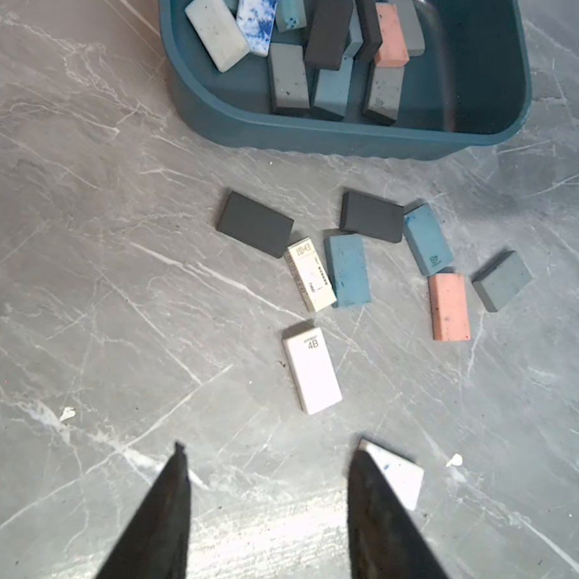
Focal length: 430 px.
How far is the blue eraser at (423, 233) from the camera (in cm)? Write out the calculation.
Actual size: about 4.4 cm
Edges: (413, 210), (439, 270)
Apparent size = sqrt((439 - 413)^2 + (270 - 210)^2) = 65 px
Distance from the camera = focal length * actual size / apparent size = 430 * 4.4 / 65 = 29.1 cm
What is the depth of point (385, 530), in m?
0.071
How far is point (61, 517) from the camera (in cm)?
21.9
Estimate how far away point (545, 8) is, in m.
0.416
